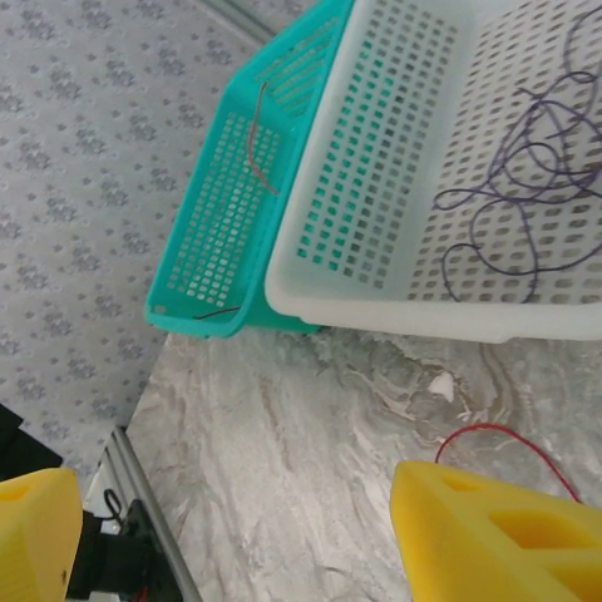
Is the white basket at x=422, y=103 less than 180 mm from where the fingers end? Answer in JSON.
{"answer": false}
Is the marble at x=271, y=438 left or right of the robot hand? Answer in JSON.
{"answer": "right"}
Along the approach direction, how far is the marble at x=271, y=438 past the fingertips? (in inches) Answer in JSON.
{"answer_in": 12.0}
